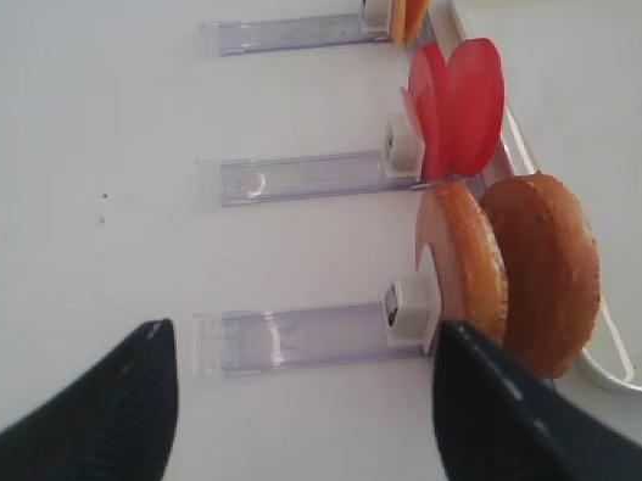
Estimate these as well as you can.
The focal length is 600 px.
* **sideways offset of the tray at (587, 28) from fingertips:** right by 22.7 centimeters
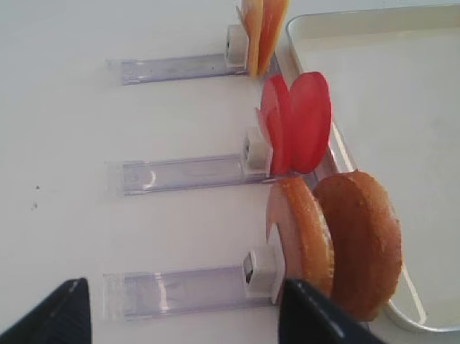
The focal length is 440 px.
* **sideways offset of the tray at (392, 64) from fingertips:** right by 22.6 centimeters
